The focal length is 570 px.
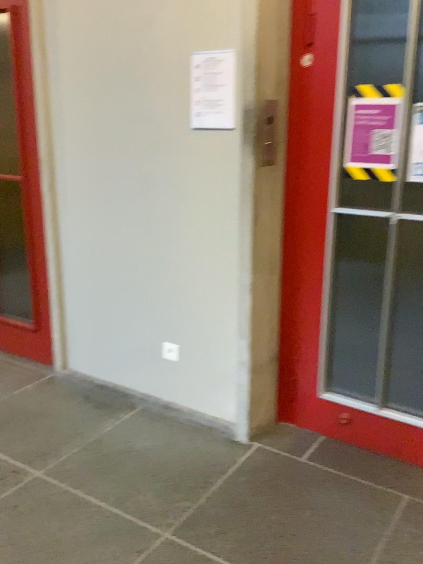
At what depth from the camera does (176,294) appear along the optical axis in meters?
2.74

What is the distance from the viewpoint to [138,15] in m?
2.49

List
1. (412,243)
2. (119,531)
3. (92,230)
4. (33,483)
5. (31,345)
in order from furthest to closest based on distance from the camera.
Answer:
1. (412,243)
2. (31,345)
3. (92,230)
4. (33,483)
5. (119,531)

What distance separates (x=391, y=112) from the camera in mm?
2278

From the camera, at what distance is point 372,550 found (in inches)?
78.6

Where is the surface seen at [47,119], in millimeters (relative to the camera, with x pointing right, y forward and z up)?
(-851, 2965, 839)

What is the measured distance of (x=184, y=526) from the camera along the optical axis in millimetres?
2121

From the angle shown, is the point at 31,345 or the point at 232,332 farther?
the point at 31,345

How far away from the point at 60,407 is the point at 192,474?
90cm

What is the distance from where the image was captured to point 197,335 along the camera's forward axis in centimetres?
272

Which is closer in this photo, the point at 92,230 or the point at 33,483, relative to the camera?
the point at 33,483

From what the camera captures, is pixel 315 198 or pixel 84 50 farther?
pixel 84 50

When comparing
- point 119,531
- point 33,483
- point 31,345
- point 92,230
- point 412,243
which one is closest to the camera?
point 119,531

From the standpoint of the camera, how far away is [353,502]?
7.36 feet

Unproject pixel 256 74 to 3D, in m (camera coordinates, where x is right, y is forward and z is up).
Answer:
(0.18, 2.26, 0.83)

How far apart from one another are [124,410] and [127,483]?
61 cm

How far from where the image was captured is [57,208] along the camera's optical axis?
3.05m

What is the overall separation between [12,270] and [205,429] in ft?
6.88

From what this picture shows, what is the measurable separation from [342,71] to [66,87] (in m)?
1.37

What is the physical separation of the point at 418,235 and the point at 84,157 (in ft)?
9.17

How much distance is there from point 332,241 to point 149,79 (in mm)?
1084

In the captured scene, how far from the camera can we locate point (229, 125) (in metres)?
2.36

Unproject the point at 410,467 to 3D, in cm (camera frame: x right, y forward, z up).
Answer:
(86, 247, -80)
